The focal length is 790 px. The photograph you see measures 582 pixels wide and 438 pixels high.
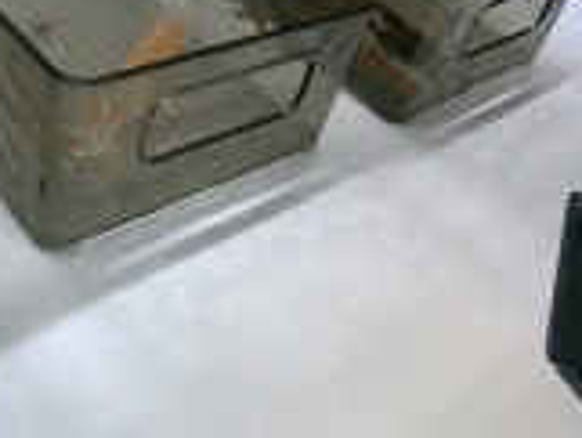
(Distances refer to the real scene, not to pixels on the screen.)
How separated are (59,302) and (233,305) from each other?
62 mm

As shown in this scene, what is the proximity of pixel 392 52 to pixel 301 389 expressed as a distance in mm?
186

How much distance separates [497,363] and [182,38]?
0.667 feet

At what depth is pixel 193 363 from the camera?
0.262 meters

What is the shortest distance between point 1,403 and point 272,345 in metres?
0.094

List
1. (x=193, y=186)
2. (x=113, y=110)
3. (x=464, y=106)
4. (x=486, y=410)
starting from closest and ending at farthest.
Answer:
(x=113, y=110) → (x=486, y=410) → (x=193, y=186) → (x=464, y=106)

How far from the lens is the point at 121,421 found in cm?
23.9

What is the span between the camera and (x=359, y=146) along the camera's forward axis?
38.0cm

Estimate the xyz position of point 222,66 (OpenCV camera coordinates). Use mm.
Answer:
(-24, -53, 269)

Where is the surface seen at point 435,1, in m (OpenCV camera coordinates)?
(0.064, -0.098, 0.358)

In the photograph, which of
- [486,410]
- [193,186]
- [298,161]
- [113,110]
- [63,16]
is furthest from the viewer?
[63,16]

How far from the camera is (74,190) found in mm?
260

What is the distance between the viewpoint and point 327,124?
1.265 ft

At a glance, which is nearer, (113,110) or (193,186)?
(113,110)

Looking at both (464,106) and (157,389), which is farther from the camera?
(464,106)

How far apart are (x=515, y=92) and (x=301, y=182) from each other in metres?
0.178

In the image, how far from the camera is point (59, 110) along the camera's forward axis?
0.235 m

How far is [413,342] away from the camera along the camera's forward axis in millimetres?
300

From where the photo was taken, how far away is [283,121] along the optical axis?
329 millimetres

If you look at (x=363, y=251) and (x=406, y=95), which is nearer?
(x=363, y=251)

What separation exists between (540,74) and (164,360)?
32.8 centimetres

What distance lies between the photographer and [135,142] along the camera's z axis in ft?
0.871

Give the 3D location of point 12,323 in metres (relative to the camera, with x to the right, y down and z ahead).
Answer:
(-0.092, 0.035, 0.251)
